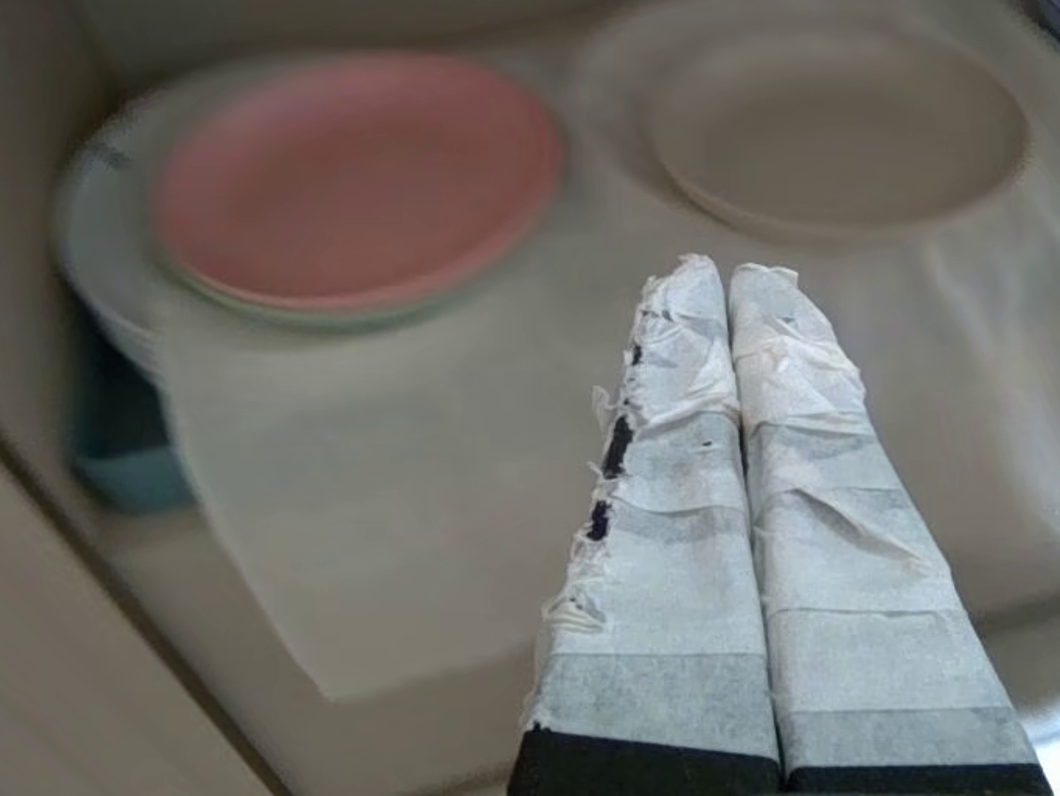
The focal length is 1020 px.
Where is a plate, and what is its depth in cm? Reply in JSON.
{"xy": [352, 190], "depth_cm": 52.3}
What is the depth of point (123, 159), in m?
0.54
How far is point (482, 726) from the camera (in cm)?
69.4
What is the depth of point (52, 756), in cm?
52.7
